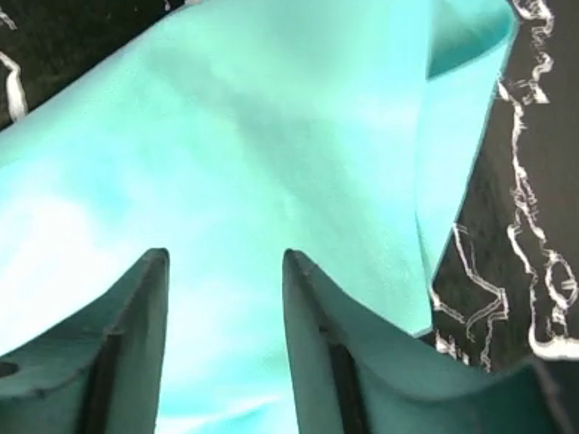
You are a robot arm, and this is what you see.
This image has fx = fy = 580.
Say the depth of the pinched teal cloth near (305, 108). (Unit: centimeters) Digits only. 20.3
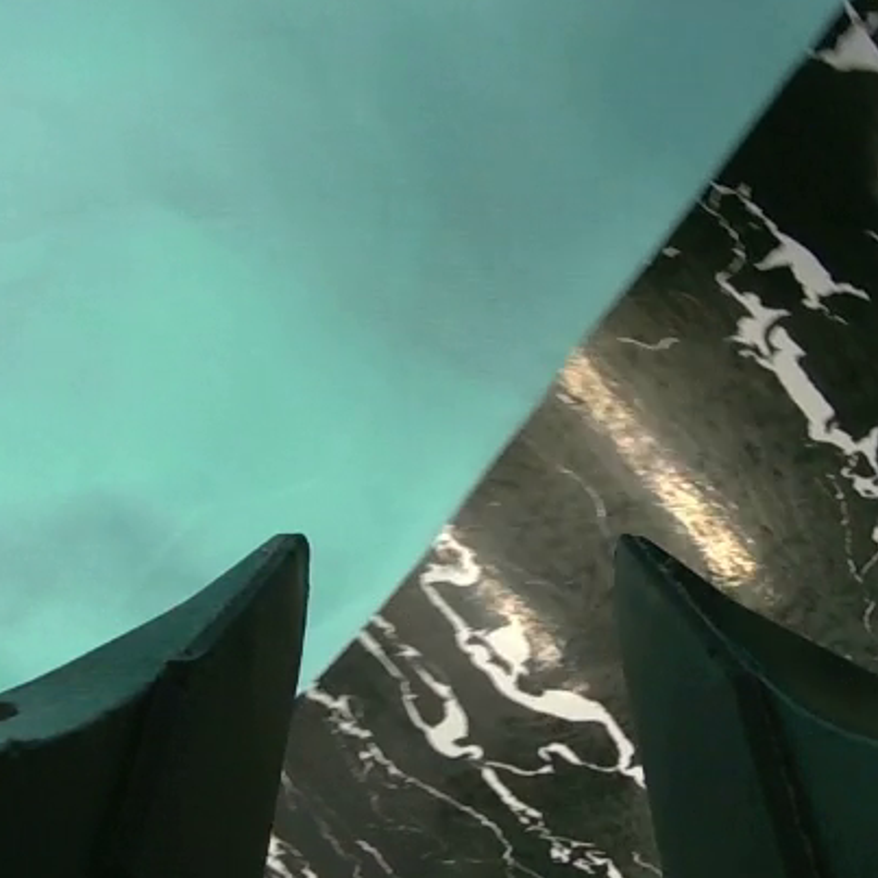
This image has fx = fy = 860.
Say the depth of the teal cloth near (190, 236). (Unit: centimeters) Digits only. 20.8
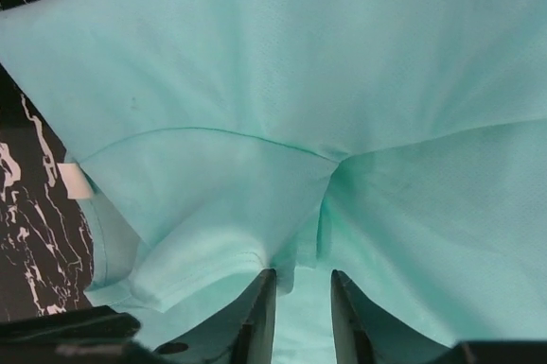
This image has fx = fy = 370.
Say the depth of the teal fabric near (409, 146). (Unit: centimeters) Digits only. 16.8
